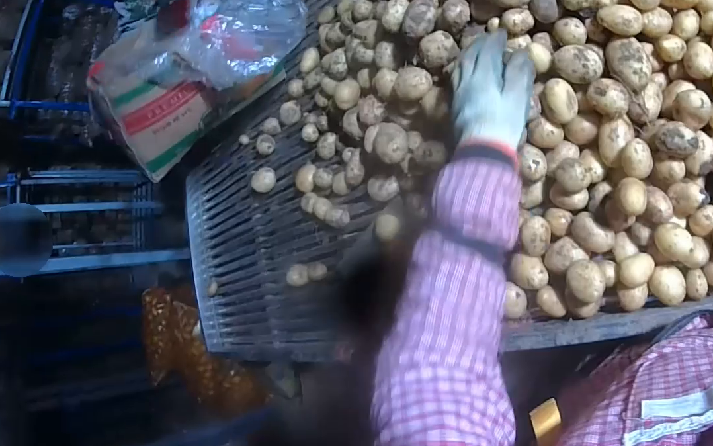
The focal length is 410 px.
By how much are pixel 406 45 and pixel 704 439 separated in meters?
0.643

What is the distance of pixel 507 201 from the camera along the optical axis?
1.217 feet

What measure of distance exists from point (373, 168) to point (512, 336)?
38.5 cm

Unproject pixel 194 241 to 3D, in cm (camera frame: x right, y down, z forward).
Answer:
(-53.8, 5.4, 126.2)

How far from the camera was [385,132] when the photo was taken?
2.089 feet

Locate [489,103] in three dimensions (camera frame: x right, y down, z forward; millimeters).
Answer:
(130, -124, 386)

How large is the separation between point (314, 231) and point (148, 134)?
42.7cm

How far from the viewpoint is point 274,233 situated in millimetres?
1010

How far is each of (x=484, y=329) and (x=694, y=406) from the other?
200mm

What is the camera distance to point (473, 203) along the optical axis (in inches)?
14.54

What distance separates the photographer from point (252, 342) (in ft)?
3.636

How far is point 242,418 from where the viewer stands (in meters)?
2.091

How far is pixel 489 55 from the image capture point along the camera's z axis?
400mm

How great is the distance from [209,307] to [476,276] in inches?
43.28

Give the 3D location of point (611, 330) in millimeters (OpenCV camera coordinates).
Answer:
(331, 143, 446)

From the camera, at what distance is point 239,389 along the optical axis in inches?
78.70

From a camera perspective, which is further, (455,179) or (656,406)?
(455,179)

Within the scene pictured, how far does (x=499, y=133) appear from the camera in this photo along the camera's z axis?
382 mm

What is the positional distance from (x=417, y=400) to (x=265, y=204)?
0.836 meters
